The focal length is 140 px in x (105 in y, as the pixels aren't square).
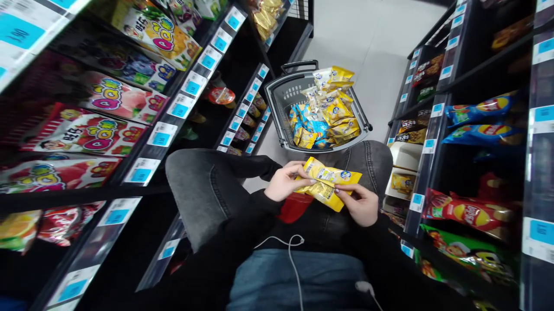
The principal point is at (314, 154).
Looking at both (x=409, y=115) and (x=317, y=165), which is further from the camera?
(x=409, y=115)

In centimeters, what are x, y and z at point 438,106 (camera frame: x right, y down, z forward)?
(52.4, -26.6, 58.6)

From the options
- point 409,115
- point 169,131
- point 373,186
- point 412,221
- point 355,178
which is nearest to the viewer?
point 355,178

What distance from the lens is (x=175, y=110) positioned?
37.3cm

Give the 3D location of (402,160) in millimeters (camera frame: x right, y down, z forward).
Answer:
(520, 50, 819)

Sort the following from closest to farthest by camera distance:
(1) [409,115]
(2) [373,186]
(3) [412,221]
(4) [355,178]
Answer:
1. (4) [355,178]
2. (2) [373,186]
3. (3) [412,221]
4. (1) [409,115]

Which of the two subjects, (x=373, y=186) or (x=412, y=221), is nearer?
(x=373, y=186)

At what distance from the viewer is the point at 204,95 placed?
20.59 inches

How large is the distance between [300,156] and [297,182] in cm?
68.3

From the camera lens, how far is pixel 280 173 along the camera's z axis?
0.875 ft

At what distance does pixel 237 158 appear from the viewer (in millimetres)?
514

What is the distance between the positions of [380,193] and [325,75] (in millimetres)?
623

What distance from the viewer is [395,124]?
0.913 meters

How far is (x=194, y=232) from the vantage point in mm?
297

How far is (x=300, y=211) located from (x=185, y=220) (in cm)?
27.1

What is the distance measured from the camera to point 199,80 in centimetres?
39.2

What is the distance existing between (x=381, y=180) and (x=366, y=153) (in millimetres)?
96

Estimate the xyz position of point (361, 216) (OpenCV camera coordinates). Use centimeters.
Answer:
(8.4, 14.4, 24.5)

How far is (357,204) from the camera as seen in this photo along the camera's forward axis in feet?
0.818

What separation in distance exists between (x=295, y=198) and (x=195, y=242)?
0.246m

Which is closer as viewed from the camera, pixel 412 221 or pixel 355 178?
pixel 355 178

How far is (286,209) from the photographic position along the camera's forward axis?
1.399 feet

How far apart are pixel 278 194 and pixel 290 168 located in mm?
67
